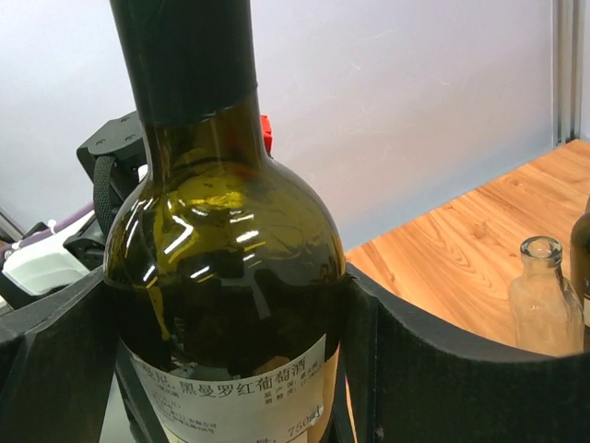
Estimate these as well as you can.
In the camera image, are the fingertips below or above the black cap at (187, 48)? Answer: Below
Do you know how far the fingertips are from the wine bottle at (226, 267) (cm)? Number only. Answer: 4.8
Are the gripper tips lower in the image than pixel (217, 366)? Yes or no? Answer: No
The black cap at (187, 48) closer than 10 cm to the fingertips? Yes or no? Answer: Yes
